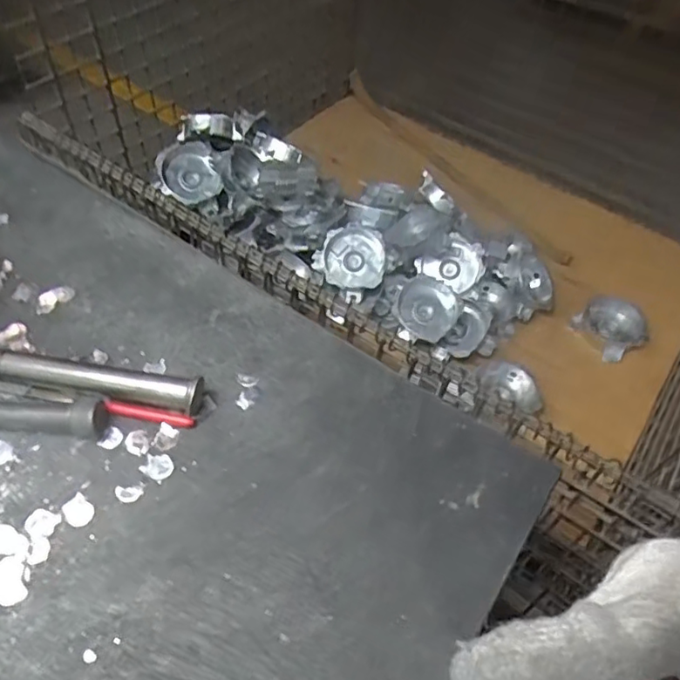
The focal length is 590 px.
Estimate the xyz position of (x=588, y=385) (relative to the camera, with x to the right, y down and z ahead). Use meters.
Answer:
(0.496, 0.091, 1.181)

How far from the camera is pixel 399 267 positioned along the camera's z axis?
124.4 centimetres

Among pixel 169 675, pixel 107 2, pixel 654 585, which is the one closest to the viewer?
pixel 654 585

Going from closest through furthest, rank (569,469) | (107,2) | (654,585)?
(654,585) → (569,469) → (107,2)

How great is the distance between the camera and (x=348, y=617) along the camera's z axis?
313 mm

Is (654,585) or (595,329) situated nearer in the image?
(654,585)

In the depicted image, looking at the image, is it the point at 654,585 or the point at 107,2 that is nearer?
the point at 654,585

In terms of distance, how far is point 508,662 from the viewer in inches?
7.27

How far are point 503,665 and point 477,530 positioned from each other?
16.3 centimetres

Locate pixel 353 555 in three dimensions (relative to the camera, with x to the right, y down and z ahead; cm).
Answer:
(0.8, 12.1, 33.2)

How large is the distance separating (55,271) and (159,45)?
3.213 ft

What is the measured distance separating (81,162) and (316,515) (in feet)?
3.044

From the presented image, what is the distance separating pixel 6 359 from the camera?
0.378 metres

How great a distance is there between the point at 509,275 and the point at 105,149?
0.880 m

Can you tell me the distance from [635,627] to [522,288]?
1.066 metres

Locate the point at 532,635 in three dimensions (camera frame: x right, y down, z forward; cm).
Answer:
(6.3, 9.7, 19.4)

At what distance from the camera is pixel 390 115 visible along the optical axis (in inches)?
66.46

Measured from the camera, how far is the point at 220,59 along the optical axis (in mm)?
1391

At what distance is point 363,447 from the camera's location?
14.69 inches

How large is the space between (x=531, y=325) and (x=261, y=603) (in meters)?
1.052

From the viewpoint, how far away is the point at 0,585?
0.311 meters

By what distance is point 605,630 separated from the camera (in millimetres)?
197

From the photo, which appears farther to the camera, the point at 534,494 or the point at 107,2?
the point at 107,2
